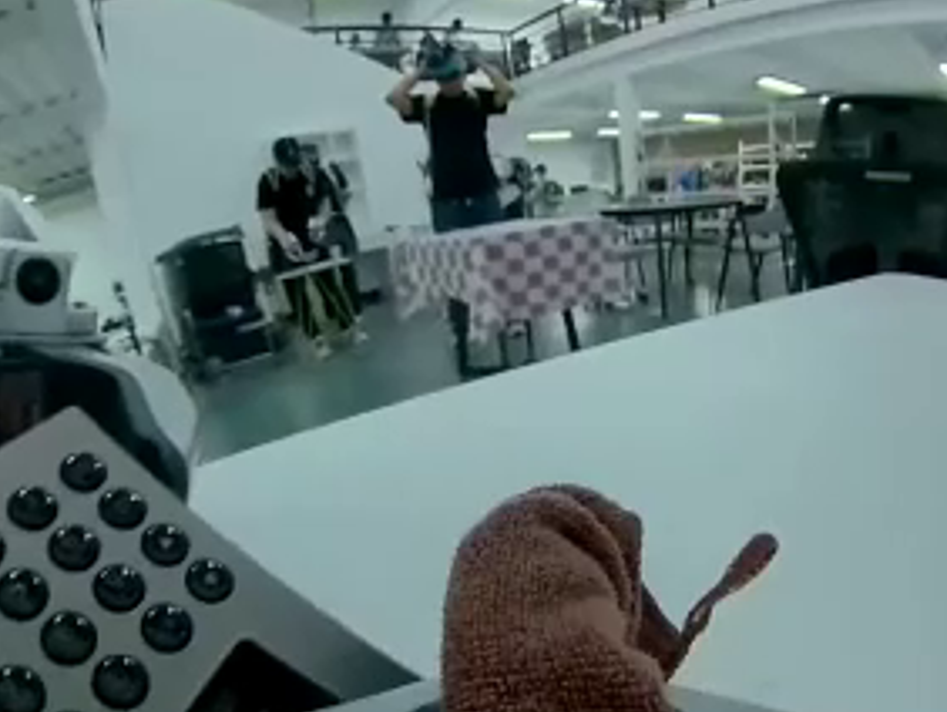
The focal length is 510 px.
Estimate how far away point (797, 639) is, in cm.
16.0
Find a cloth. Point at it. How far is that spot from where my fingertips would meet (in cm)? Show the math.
Where the fingertips would meet: pixel (517, 666), depth: about 10.7 cm
Cloth: pixel (522, 270), depth: about 186.0 cm
Forward = object depth - fingertip depth = 186.0 - 10.7 = 175.3 cm
Right of the fingertips: about -9.5 cm
Down from the fingertips: about -64.0 cm
Total distance = sqrt(forward^2 + right^2 + down^2) = sqrt(175.3^2 + (-9.5)^2 + (-64.0)^2) = 186.9 cm
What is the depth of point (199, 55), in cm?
278.8
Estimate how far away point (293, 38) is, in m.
3.181
